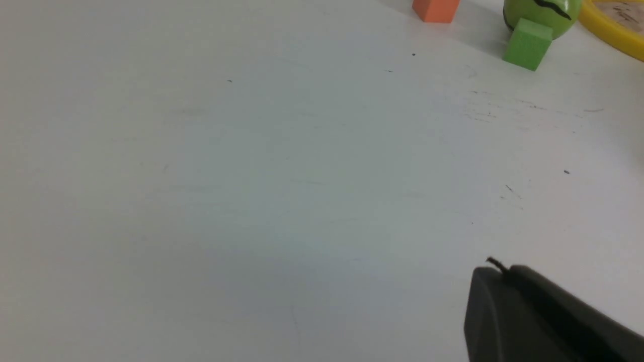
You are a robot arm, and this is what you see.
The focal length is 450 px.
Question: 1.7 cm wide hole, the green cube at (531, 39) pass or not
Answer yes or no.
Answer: No

